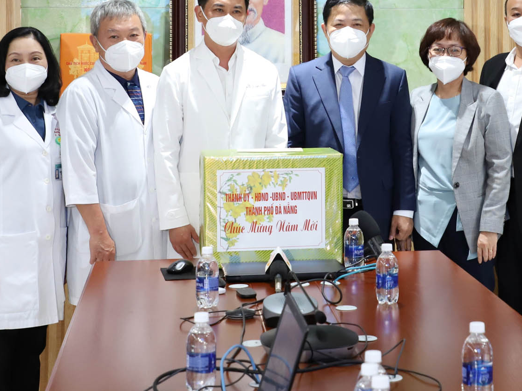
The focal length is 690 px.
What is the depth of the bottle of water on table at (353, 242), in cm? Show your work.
Opposite edges: (353, 218), (353, 266)
Physical span parallel to the image plane ≈ 16.3 cm
Apparent span = 266 - 218 = 48 px
Distance from the camera = focal length · physical span / apparent span = 690 · 16.3 / 48 = 234.3 cm
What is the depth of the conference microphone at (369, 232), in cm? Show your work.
Opposite edges: (360, 210), (376, 258)
Physical span parallel to the image plane ≈ 17.1 cm
Apparent span = √((376 - 360)² + (258 - 210)²) = 51 px
Distance from the camera = focal length · physical span / apparent span = 690 · 17.1 / 51 = 231.4 cm
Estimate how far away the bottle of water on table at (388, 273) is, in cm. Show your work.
Opposite edges: (387, 243), (387, 304)
Physical span parallel to the image plane ≈ 16.9 cm
Apparent span = 304 - 243 = 61 px
Distance from the camera = focal length · physical span / apparent span = 690 · 16.9 / 61 = 191.2 cm
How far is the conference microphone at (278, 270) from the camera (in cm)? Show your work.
Opposite edges: (273, 258), (289, 289)
Physical span parallel to the image plane ≈ 10.5 cm
Apparent span = √((289 - 273)² + (289 - 258)²) = 35 px
Distance from the camera = focal length · physical span / apparent span = 690 · 10.5 / 35 = 207.0 cm
